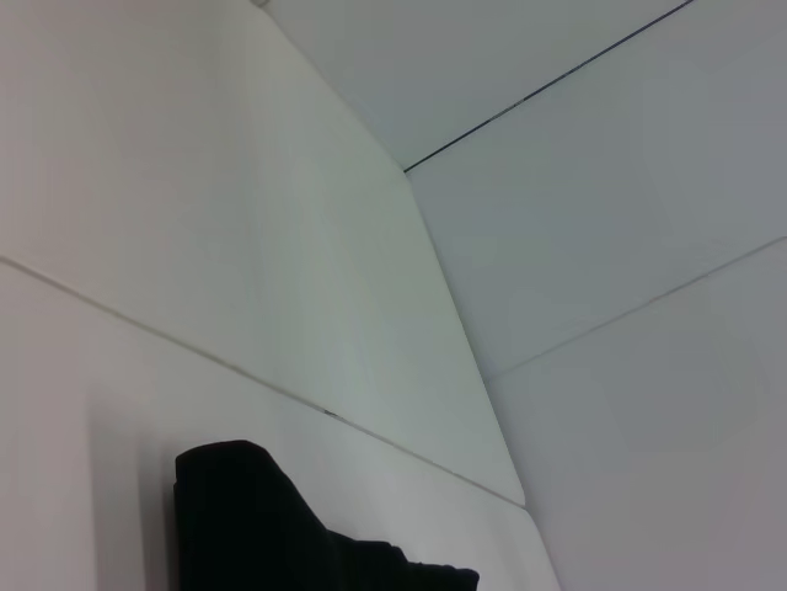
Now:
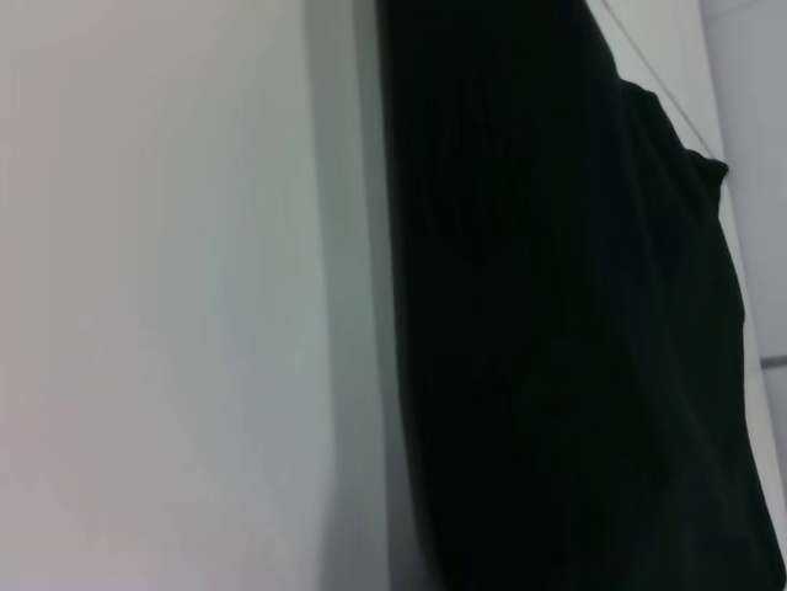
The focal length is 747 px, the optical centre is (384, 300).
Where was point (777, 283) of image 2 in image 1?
out of view
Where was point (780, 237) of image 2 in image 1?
[583, 559]
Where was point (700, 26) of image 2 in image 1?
[483, 390]
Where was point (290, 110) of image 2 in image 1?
out of view
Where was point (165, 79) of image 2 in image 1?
out of view
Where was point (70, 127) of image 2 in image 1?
out of view
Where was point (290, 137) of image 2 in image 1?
out of view
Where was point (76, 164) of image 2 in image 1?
out of view
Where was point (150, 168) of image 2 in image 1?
out of view
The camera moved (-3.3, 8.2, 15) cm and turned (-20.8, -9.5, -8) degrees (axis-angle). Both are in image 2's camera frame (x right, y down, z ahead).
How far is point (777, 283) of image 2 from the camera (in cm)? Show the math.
In image 1: out of view, so can't triangulate
Depth ≈ 76.5 cm
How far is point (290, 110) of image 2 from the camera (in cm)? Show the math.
In image 1: out of view, so can't triangulate
Depth ≈ 19.0 cm
